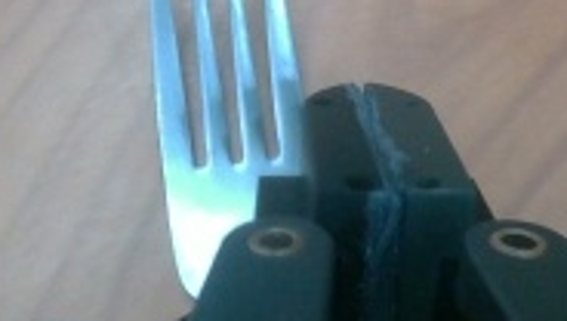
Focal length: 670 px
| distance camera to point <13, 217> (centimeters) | 10.8 |
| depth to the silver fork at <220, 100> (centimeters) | 11.2 |
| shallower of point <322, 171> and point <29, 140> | point <322, 171> |
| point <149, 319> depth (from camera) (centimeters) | 10.6 |
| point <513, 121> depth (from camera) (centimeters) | 11.5 |
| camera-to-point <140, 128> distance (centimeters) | 11.2 |
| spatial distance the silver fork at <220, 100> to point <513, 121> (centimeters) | 5.0 |
